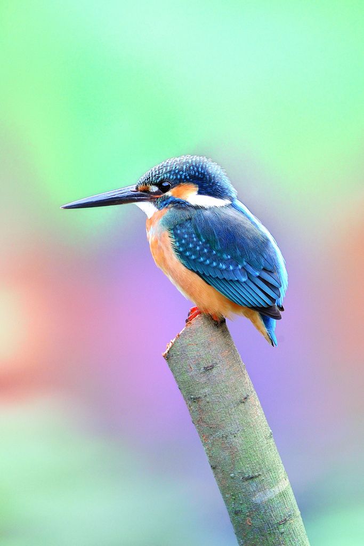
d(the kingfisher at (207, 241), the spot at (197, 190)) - 2.9 cm.
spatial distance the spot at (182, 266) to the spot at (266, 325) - 5.2 cm.
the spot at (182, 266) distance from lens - 42.0 cm.
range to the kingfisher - 41.4 cm.
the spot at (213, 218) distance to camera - 41.5 cm.
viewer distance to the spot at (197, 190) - 42.4 cm.
